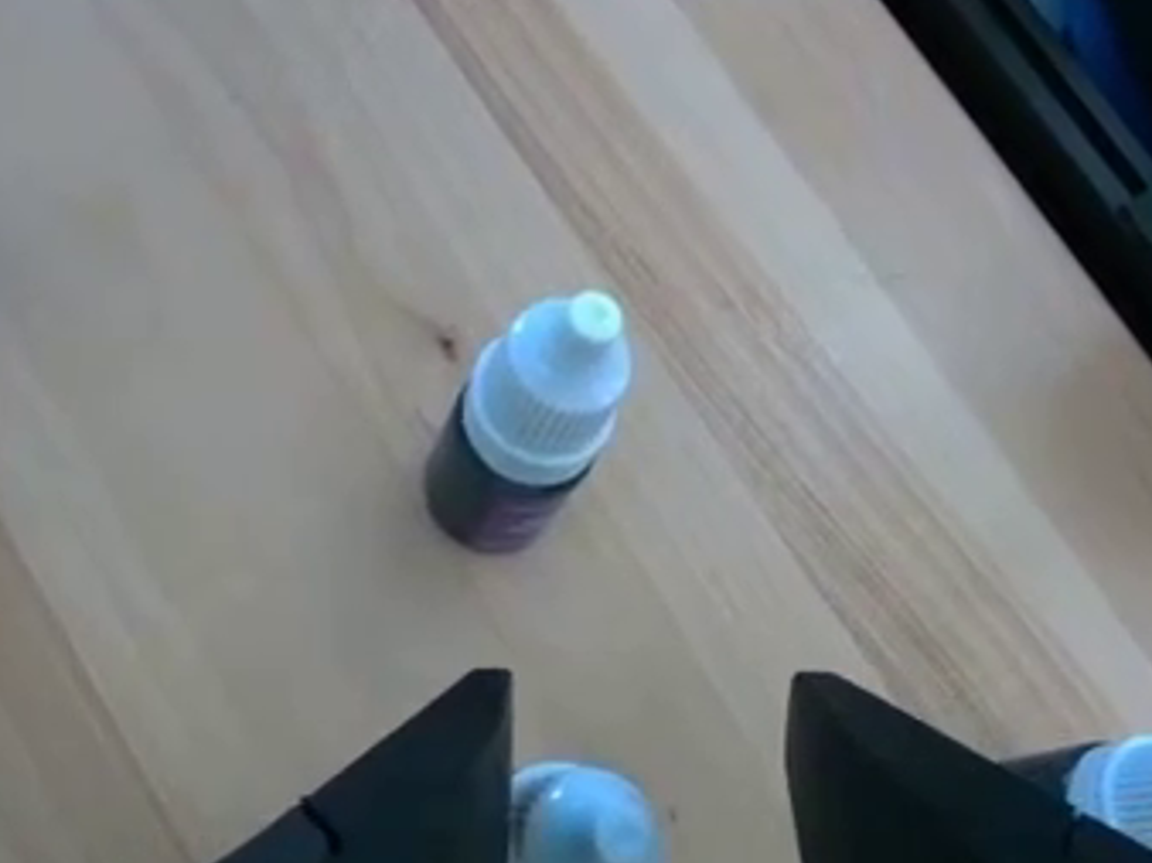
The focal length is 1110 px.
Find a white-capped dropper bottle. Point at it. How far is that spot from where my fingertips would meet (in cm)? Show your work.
Where the fingertips would meet: at (647, 719), depth ≈ 11.0 cm
White-capped dropper bottle: at (523, 441), depth ≈ 12.5 cm
Ahead = object depth - fingertip depth = 12.5 - 11.0 = 1.5 cm
Right of the fingertips ≈ -1.3 cm
Down from the fingertips ≈ -2.9 cm
Straight-line distance = √(ahead² + right² + down²) = √(1.5² + (-1.3)² + (-2.9)²) = 3.5 cm
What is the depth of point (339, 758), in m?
0.14
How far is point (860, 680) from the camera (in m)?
0.17
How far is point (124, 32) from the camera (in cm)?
16.5
